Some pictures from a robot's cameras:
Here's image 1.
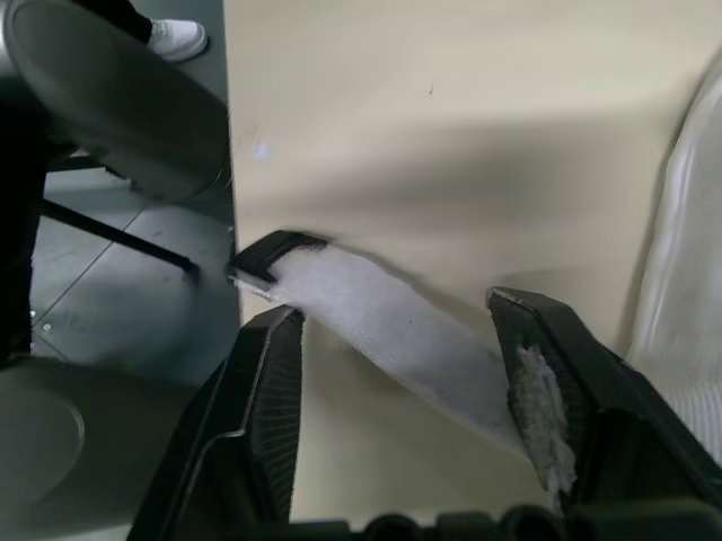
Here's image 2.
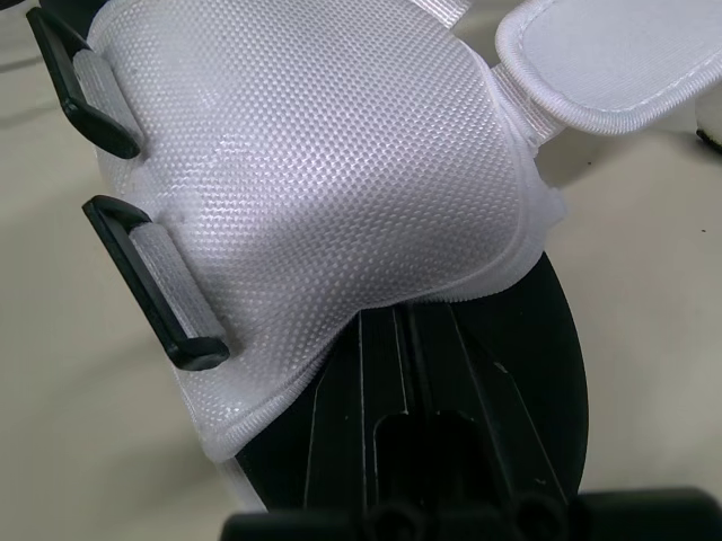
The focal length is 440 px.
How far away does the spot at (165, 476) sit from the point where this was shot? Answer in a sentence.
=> It's roughly 92 mm from the lens.
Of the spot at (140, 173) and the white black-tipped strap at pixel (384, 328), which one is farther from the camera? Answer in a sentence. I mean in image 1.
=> The spot at (140, 173) is further away.
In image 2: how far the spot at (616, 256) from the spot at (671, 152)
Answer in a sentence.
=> I get 65 mm.
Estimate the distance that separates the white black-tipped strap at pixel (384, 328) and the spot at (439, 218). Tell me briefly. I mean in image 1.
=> Looks like 34 mm.
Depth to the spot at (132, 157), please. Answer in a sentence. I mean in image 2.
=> Its depth is about 85 mm.
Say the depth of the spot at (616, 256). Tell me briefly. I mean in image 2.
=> About 133 mm from the camera.
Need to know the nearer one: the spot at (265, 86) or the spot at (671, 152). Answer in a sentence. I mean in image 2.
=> The spot at (265, 86) is in front.
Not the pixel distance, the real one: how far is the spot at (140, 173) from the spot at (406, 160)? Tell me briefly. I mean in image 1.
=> Straight line: 273 mm.
